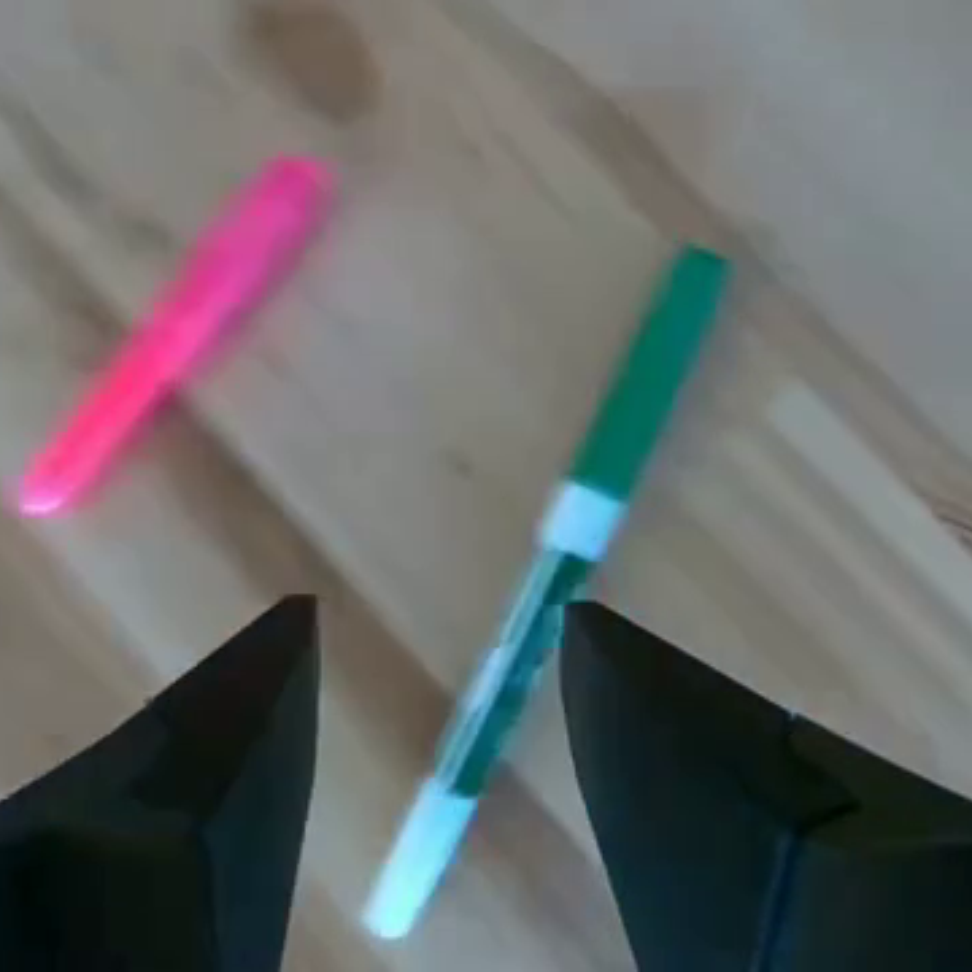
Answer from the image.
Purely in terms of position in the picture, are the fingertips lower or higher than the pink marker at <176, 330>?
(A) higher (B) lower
(B)
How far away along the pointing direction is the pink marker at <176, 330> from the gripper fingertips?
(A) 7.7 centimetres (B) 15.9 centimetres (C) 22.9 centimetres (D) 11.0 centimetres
(A)
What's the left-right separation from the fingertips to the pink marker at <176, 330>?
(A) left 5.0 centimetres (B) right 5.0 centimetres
(A)
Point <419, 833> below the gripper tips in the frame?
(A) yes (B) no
(A)
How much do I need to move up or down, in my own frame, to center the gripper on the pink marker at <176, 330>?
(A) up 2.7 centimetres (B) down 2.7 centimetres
(A)
